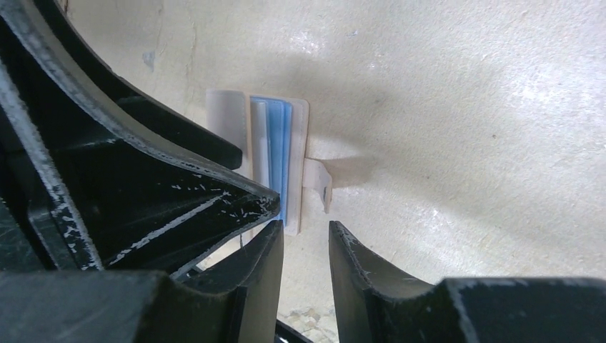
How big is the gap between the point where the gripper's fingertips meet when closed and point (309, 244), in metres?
0.097

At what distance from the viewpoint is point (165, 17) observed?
0.254m

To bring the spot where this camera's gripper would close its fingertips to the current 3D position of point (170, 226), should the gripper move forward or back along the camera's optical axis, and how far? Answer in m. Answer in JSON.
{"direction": "back", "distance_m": 0.026}

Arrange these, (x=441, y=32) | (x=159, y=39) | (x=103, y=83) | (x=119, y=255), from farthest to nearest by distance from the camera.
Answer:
(x=159, y=39) > (x=441, y=32) > (x=103, y=83) > (x=119, y=255)

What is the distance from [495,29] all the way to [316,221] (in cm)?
16.0

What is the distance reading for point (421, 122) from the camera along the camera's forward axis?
18.4 centimetres

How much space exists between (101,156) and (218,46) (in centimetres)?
16.8

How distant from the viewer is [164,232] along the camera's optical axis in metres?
0.121

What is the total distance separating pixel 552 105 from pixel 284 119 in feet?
0.506

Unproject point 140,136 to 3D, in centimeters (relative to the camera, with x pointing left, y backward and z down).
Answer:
(5.2, -9.6, -1.2)

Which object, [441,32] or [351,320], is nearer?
[351,320]

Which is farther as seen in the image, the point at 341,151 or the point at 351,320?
the point at 341,151

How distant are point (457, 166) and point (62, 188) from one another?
18.3 centimetres

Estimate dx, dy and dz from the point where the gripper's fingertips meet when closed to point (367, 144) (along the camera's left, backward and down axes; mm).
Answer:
(-40, -54, -46)

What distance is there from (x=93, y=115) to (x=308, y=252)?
18.7cm

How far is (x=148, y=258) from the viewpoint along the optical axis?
120 millimetres

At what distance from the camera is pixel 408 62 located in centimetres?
18.0

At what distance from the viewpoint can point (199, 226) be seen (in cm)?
13.1

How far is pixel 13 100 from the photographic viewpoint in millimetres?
71

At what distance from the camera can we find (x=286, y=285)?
26.2 centimetres

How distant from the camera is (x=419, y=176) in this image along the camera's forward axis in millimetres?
192

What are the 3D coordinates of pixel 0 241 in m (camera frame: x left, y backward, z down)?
(0.090, -0.090, 0.019)

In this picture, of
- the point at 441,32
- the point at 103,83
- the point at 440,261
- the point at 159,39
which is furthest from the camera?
the point at 159,39

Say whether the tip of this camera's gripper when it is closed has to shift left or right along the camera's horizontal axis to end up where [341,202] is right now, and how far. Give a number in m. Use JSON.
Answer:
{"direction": "right", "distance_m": 0.025}

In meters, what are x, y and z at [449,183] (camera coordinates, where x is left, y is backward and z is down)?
(-0.084, -0.185, 0.004)

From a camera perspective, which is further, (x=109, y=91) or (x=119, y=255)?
(x=109, y=91)

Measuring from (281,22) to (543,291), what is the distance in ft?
0.709
